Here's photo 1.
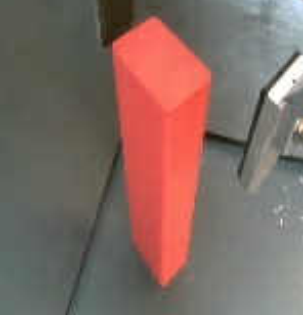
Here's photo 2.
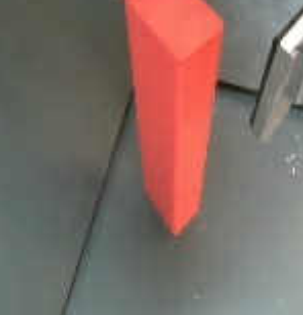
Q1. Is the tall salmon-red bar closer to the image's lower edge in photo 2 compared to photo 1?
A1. No.

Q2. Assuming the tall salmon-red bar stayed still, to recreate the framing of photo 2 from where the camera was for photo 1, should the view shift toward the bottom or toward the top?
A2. Toward the bottom.

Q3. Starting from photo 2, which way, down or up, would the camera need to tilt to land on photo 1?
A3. Up.

